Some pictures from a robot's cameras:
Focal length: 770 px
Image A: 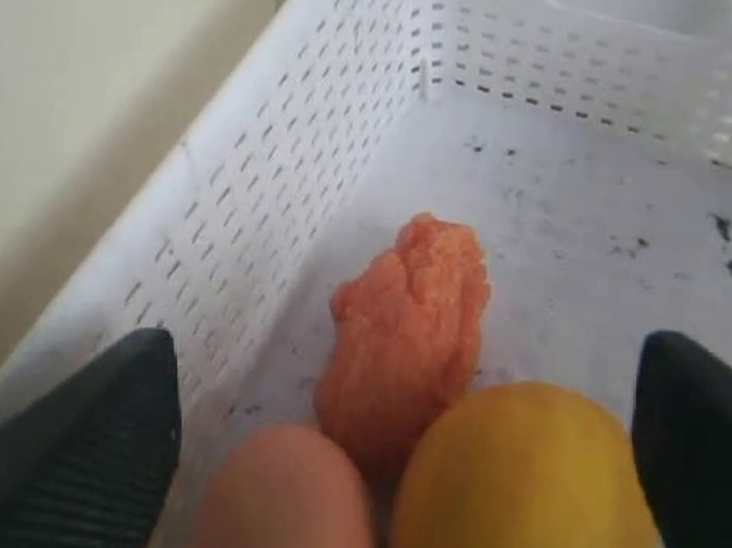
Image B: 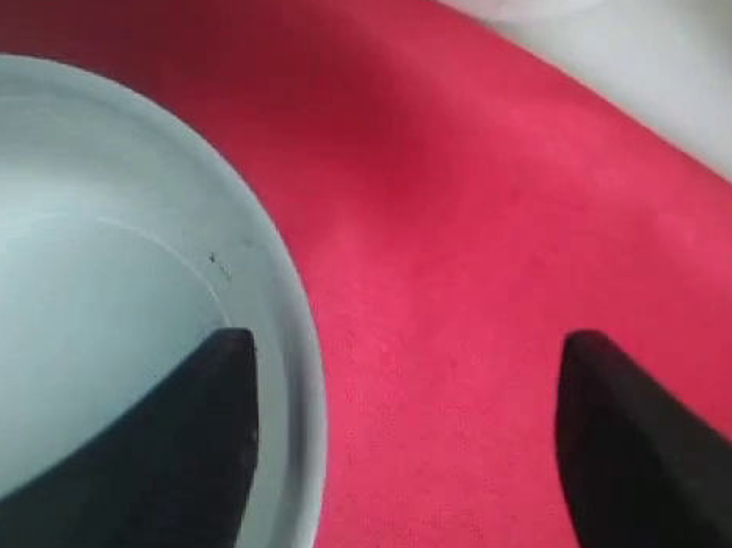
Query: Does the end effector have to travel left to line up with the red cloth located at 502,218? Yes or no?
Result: No.
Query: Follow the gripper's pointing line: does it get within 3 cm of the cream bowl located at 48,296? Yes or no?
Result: No.
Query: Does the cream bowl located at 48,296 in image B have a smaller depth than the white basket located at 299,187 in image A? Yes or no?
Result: Yes.
